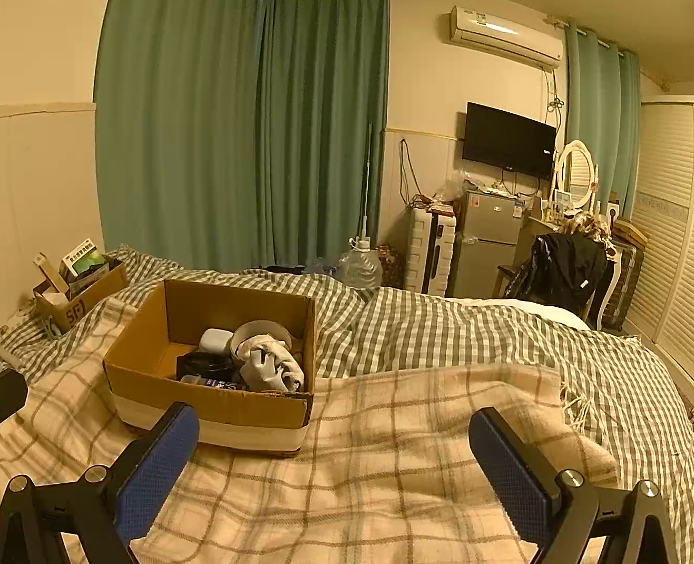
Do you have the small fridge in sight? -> Yep
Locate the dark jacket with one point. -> (568,270)
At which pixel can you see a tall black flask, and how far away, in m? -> Not visible
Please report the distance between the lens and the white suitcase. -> 1.97 metres
